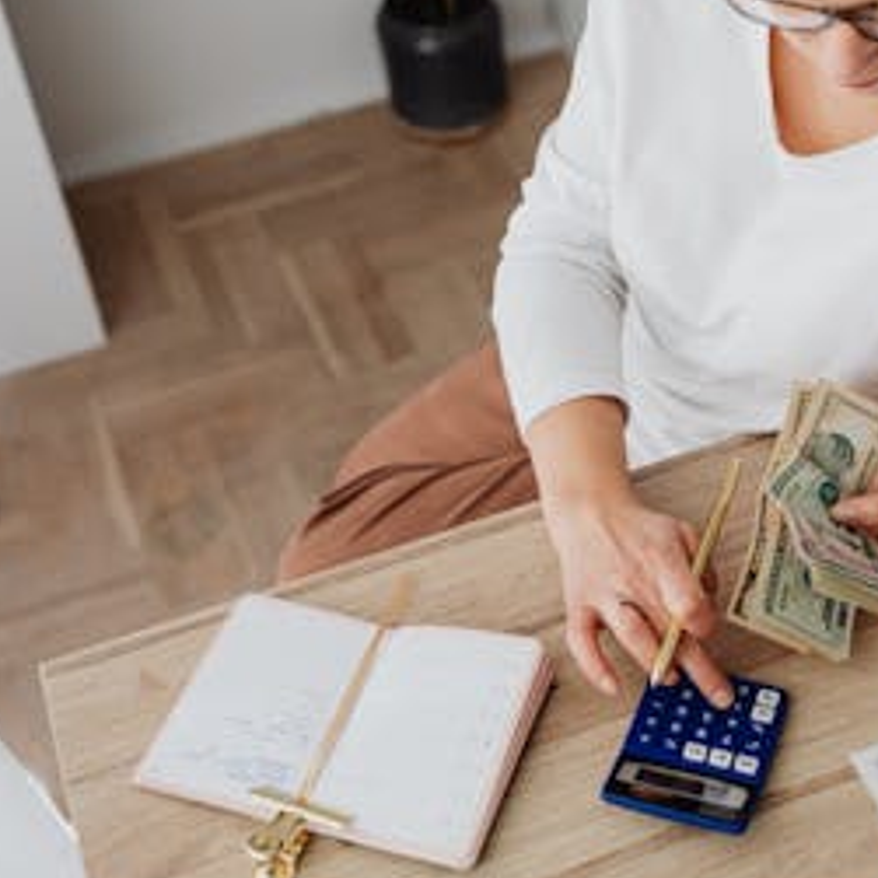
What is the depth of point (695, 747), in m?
1.206
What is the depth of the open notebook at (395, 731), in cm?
124.0
